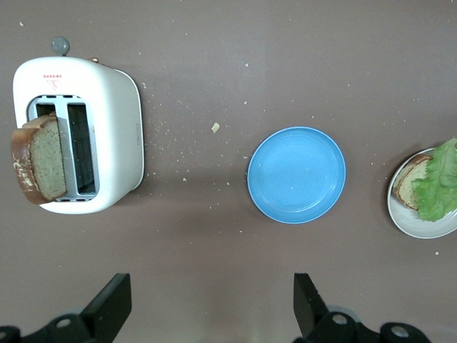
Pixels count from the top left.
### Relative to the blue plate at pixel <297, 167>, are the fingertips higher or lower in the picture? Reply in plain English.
In the picture, the fingertips appear lower than the blue plate at pixel <297, 167>.

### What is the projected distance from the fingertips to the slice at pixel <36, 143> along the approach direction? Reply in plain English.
Projected onto the approach axis, the distance from the fingertips to the slice at pixel <36, 143> comes to 6.8 inches.

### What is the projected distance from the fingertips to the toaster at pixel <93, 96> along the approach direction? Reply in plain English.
Projected onto the approach axis, the distance from the fingertips to the toaster at pixel <93, 96> comes to 8.8 inches.

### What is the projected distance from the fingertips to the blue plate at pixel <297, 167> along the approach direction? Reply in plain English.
Projected onto the approach axis, the distance from the fingertips to the blue plate at pixel <297, 167> comes to 16.2 inches.

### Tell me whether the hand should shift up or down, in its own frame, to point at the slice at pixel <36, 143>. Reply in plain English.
In gripper coordinates, pointing straight at the slice at pixel <36, 143> requires the gripper to move up.

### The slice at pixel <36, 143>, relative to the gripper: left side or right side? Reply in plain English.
To grasp the slice at pixel <36, 143>, the jaws have to slide left.

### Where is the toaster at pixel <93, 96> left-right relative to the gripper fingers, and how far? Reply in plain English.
The side-to-side move that centers the gripper on the toaster at pixel <93, 96> is 7.0 inches to the left.

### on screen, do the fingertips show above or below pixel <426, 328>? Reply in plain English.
In the shot, the fingertips are above pixel <426, 328>.

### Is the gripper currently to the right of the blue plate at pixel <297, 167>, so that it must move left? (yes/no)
no

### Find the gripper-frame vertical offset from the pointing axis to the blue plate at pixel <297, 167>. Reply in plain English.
The up/down move of the end effector in its own frame that lines it up with the blue plate at pixel <297, 167> is 1.6 inches up.

